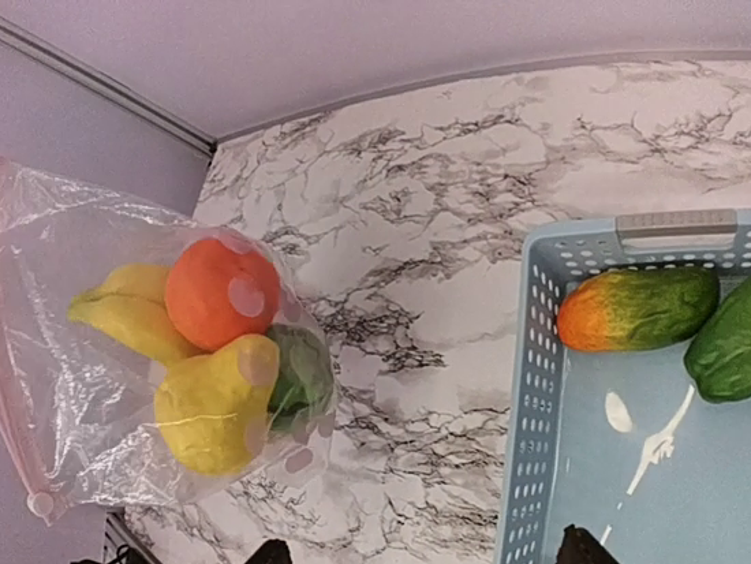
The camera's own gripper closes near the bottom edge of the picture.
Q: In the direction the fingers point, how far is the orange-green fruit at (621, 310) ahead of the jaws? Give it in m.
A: about 0.205 metres
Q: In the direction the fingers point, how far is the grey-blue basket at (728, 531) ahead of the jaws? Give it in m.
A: about 0.105 metres
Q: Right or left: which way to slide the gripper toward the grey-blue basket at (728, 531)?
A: right
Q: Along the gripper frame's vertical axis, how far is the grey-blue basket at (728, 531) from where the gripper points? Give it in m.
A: down 0.156 metres
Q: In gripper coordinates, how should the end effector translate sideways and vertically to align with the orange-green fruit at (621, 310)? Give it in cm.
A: right 13.7 centimetres, then down 3.2 centimetres
